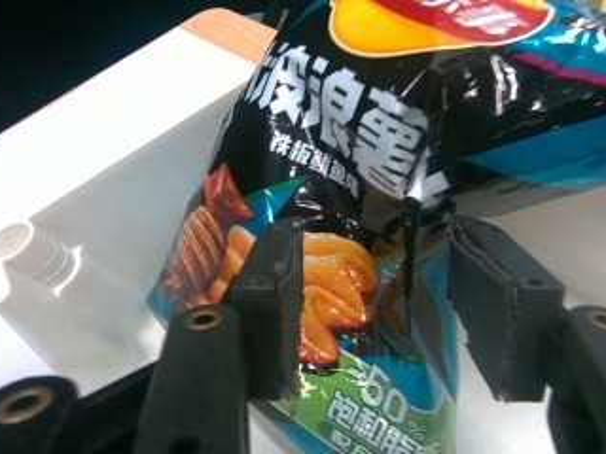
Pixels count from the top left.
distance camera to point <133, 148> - 7.1 inches.
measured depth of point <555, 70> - 3.6 inches.
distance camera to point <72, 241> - 7.2 inches.
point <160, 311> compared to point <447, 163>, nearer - Point <447, 163>.
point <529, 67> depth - 3.6 inches.
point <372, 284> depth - 4.7 inches.
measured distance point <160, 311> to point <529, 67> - 6.9 inches.
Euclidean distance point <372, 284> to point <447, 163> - 1.7 inches.
